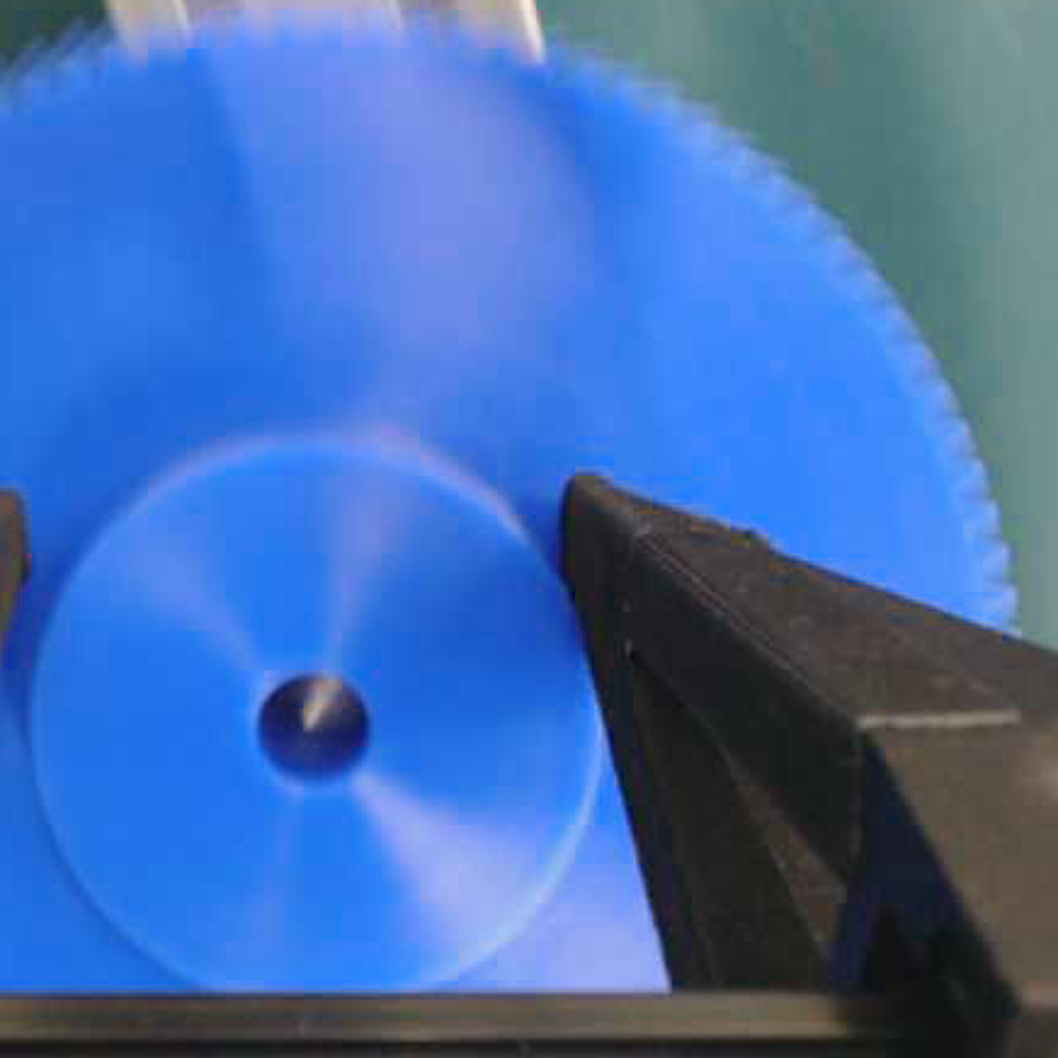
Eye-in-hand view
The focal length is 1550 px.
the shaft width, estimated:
1 centimetre
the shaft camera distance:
17 centimetres
